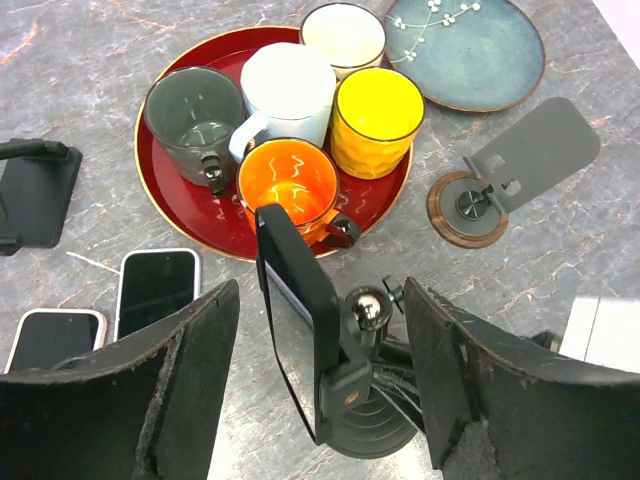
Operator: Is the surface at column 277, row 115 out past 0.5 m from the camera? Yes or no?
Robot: no
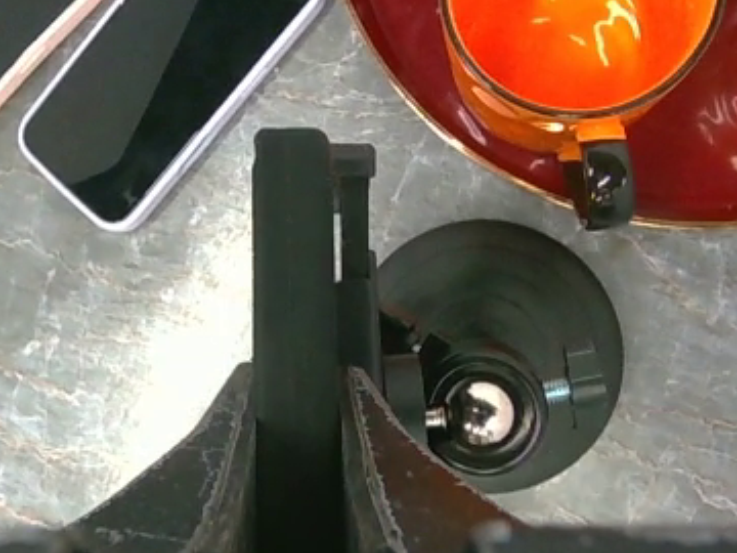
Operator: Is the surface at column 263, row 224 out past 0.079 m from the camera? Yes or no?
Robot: yes
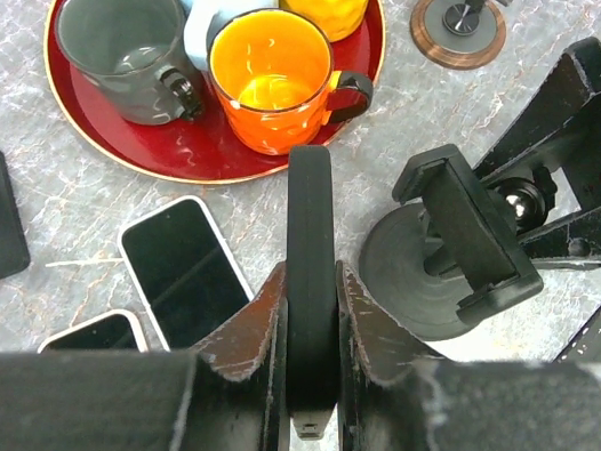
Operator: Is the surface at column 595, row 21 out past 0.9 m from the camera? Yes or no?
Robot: no
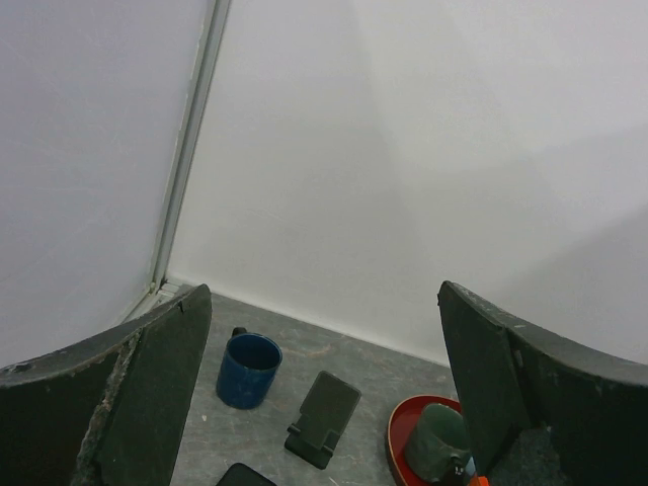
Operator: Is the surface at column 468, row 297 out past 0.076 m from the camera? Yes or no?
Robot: yes
